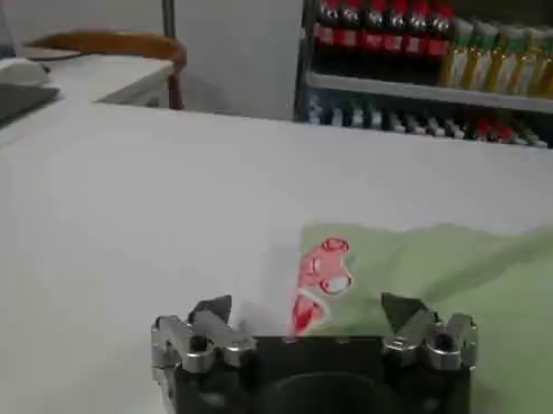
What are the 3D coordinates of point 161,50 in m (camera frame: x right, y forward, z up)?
(-0.456, 1.493, 0.624)

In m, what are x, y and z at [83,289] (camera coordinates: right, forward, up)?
(-0.128, 0.250, -0.055)

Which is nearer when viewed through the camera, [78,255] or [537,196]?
[78,255]

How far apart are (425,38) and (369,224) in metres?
1.05

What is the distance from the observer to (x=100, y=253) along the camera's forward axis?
11.13 inches

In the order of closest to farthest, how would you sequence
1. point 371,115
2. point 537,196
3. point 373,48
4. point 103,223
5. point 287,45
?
point 103,223
point 537,196
point 373,48
point 371,115
point 287,45

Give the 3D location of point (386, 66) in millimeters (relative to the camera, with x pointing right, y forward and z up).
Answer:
(368, 1230, 467)

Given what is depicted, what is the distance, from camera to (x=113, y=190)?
0.36m

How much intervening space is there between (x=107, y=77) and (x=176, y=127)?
1.097ft

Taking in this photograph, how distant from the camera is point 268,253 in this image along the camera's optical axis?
296 millimetres

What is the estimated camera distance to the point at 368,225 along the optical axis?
342 mm

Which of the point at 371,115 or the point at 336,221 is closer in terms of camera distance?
the point at 336,221

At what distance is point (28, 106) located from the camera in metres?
0.53

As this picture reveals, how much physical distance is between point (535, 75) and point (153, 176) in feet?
4.30

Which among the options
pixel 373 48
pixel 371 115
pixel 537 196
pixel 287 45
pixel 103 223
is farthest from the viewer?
pixel 287 45

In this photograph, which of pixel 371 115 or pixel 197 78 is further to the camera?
pixel 197 78

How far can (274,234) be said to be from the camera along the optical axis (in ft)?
1.05

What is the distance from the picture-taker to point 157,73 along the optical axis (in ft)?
2.75

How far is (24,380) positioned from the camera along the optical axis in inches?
7.56

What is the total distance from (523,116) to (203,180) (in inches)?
59.13

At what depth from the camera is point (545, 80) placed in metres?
1.20

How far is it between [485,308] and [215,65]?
1786mm

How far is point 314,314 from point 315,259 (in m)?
0.06
